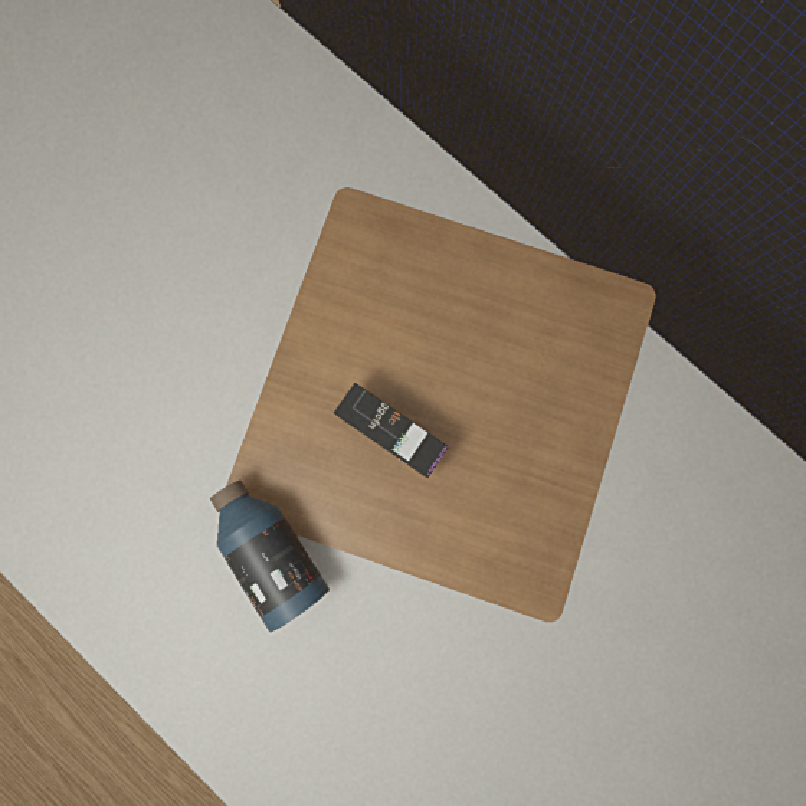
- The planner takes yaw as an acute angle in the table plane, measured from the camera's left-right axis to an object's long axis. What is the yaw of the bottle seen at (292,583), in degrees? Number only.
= 56
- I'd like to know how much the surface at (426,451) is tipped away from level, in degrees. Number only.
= 0
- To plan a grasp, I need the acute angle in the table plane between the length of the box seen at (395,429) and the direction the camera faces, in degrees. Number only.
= 56
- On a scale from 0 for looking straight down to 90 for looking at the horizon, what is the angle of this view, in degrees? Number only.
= 7
